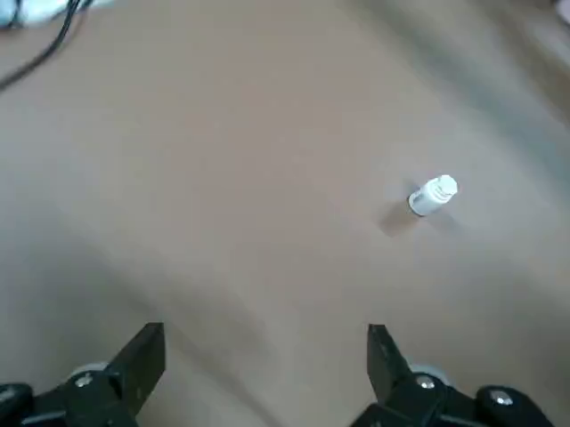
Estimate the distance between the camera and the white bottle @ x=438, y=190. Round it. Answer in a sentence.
The white bottle @ x=438, y=190 lies at roughly 41 centimetres from the camera.
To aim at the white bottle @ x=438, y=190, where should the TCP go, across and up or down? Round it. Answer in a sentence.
The alignment correction needed for the white bottle @ x=438, y=190 in the gripper frame is 19 centimetres right and 5 centimetres up.
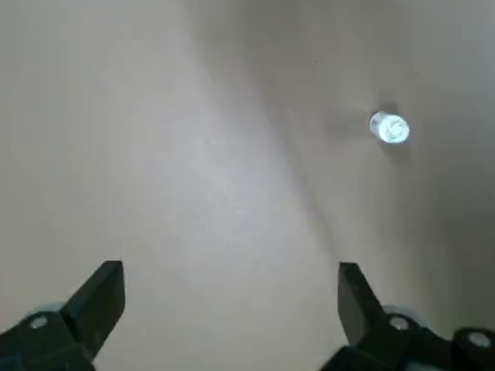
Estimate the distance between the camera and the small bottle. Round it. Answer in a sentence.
The small bottle lies at roughly 43 centimetres from the camera.
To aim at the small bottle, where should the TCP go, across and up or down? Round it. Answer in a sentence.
The alignment correction needed for the small bottle in the gripper frame is 16 centimetres right and 4 centimetres up.
